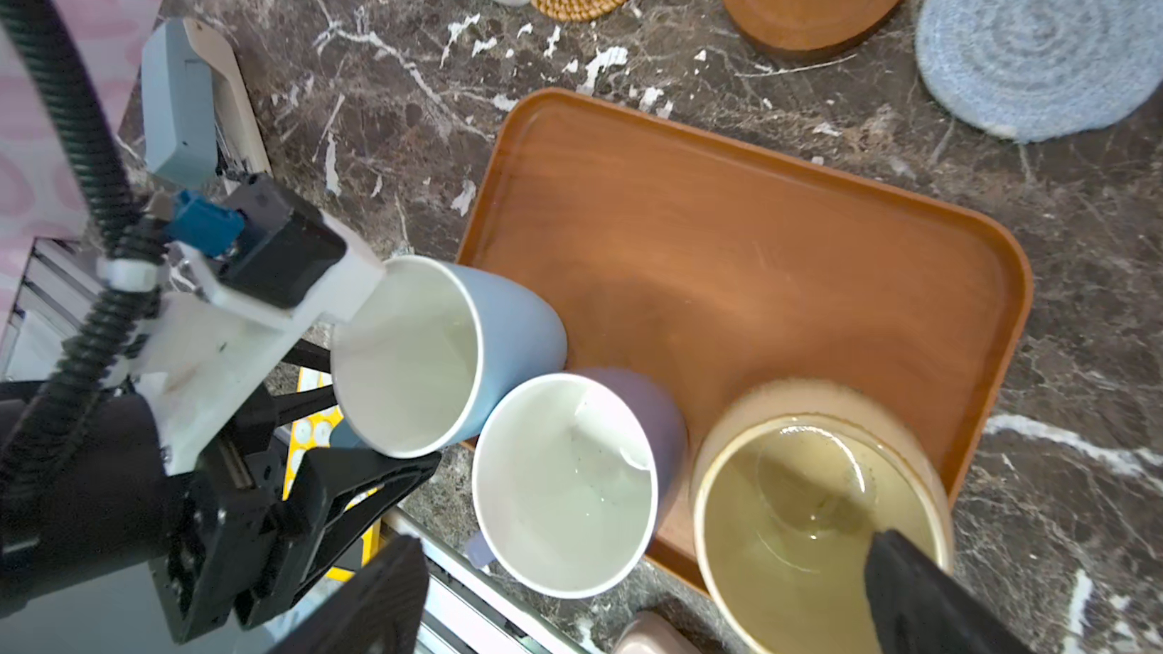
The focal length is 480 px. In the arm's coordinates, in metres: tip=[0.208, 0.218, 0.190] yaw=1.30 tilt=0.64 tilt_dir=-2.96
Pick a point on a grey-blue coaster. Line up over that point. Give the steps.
Grey-blue coaster: pixel (1052, 12)
Spot straight below the gripper: (716, 458)
Offset right in the picture ≈ 0.151 m
Offset up in the picture ≈ 0.191 m
Picture right, in the arm's axes = (cos(yaw), sin(yaw)) = (cos(1.30), sin(1.30)) = (0.267, 0.964)
Picture up, in the arm's axes = (-sin(yaw), cos(yaw)) = (-0.964, 0.267)
Move = offset right · picture right + offset up · picture up = 0.151 · (0.267, 0.964) + 0.191 · (-0.964, 0.267) = (-0.144, 0.197) m
Goal = tip + move = (0.208, 0.218) + (-0.144, 0.197) = (0.064, 0.415) m
Length of the move = √((-0.144)² + 0.197²) = 0.244 m
Lined up before moving (within 0.02 m)? 0.244 ≥ 0.02, so no
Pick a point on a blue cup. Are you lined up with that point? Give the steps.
Blue cup: pixel (450, 335)
Spot straight below the gripper: (716, 458)
Offset right in the picture ≈ -0.145 m
Offset up in the picture ≈ 0.043 m
Picture right, in the arm's axes = (cos(yaw), sin(yaw)) = (cos(1.30), sin(1.30)) = (0.267, 0.964)
Picture up, in the arm's axes = (-sin(yaw), cos(yaw)) = (-0.964, 0.267)
Move = offset right · picture right + offset up · picture up = -0.145 · (0.267, 0.964) + 0.043 · (-0.964, 0.267) = (-0.080, -0.128) m
Goal = tip + move = (0.208, 0.218) + (-0.080, -0.128) = (0.128, 0.090) m
Length of the move = √((-0.080)² + (-0.128)²) = 0.151 m
Lined up (within 0.02 m)? 0.151 ≥ 0.02, so no
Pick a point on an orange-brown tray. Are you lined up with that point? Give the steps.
Orange-brown tray: pixel (725, 266)
Spot straight below the gripper: (716, 458)
Offset right in the picture ≈ -0.008 m
Offset up in the picture ≈ 0.081 m
Picture right, in the arm's axes = (cos(yaw), sin(yaw)) = (cos(1.30), sin(1.30)) = (0.267, 0.964)
Picture up, in the arm's axes = (-sin(yaw), cos(yaw)) = (-0.964, 0.267)
Move = offset right · picture right + offset up · picture up = -0.008 · (0.267, 0.964) + 0.081 · (-0.964, 0.267) = (-0.080, 0.014) m
Goal = tip + move = (0.208, 0.218) + (-0.080, 0.014) = (0.128, 0.232) m
Length of the move = √((-0.080)² + 0.014²) = 0.081 m
Lined up (within 0.02 m)? 0.081 ≥ 0.02, so no
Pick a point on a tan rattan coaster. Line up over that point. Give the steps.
Tan rattan coaster: pixel (587, 0)
Spot straight below the gripper: (716, 458)
Offset right in the picture ≈ -0.096 m
Offset up in the picture ≈ 0.247 m
Picture right, in the arm's axes = (cos(yaw), sin(yaw)) = (cos(1.30), sin(1.30)) = (0.267, 0.964)
Picture up, in the arm's axes = (-sin(yaw), cos(yaw)) = (-0.964, 0.267)
Move = offset right · picture right + offset up · picture up = -0.096 · (0.267, 0.964) + 0.247 · (-0.964, 0.267) = (-0.264, -0.027) m
Goal = tip + move = (0.208, 0.218) + (-0.264, -0.027) = (-0.056, 0.191) m
Length of the move = √((-0.264)² + (-0.027)²) = 0.265 m
Lined up before moving (within 0.02 m)? 0.265 ≥ 0.02, so no
